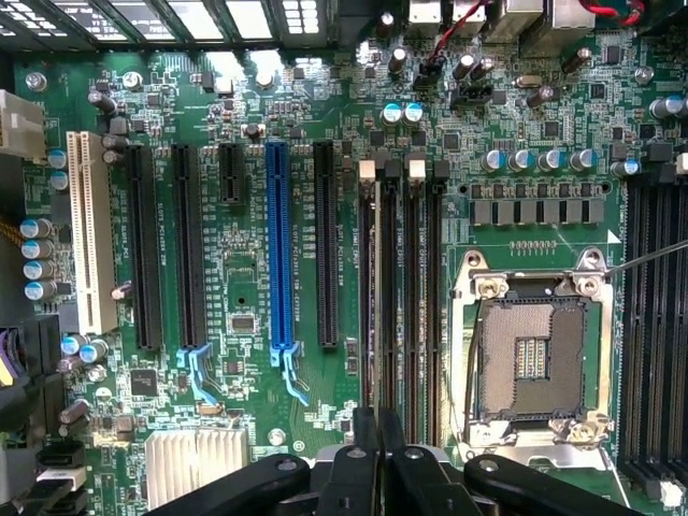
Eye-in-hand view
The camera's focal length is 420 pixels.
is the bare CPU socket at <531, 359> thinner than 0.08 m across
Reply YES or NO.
YES.
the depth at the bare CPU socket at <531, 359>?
199 mm.
